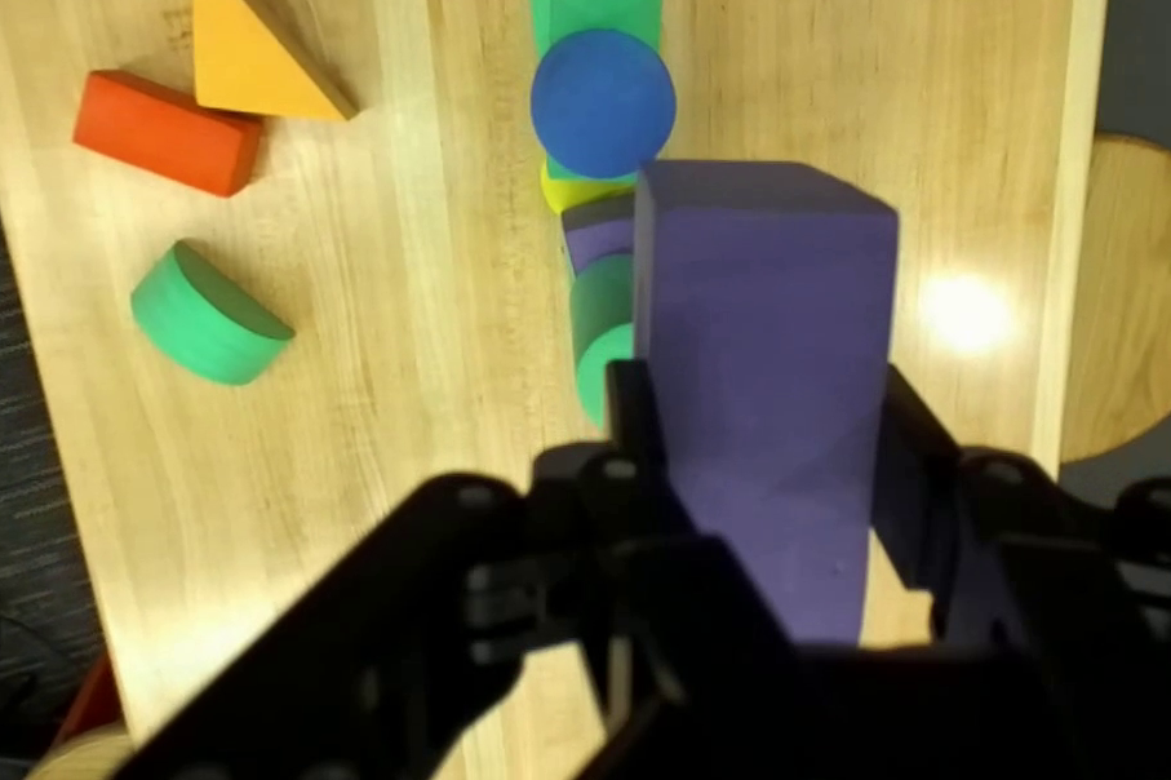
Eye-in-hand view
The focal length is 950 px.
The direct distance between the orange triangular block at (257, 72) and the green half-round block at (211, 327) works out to 0.131 metres.
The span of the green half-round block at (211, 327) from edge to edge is 0.052 metres.
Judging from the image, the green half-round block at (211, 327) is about 0.076 metres long.
